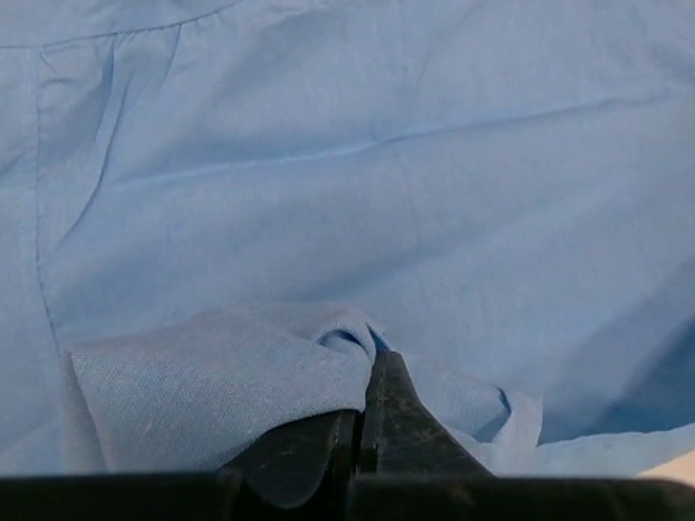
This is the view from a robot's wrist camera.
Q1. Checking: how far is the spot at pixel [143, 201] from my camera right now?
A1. 33.3 cm

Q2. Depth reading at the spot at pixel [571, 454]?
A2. 36.8 cm

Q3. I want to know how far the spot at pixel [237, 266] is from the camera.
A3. 33.7 cm

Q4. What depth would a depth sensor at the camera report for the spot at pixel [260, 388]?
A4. 10.7 cm

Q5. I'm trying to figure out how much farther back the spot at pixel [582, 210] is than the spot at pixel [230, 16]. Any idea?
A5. 6.6 cm

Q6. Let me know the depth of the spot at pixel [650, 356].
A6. 40.3 cm

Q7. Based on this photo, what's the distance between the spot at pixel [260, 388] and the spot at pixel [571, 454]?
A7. 32.1 cm

